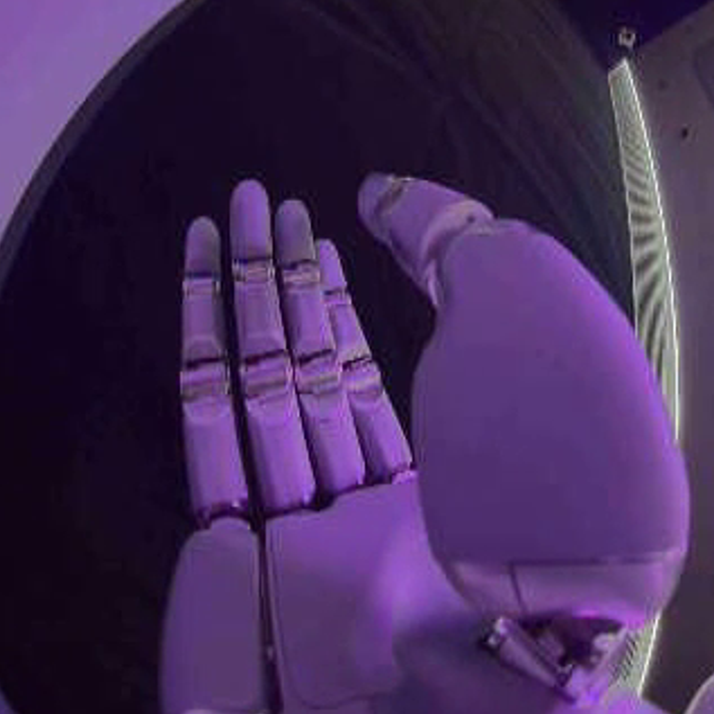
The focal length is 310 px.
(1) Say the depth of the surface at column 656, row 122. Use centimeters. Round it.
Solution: 125cm.
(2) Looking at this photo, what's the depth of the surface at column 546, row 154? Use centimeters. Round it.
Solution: 100cm.
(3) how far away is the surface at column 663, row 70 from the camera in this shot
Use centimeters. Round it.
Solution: 114cm.
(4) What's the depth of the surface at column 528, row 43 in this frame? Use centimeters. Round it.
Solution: 106cm.
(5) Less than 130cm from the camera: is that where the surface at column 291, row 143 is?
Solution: Yes.
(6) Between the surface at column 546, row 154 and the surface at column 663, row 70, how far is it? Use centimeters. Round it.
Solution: 195cm.
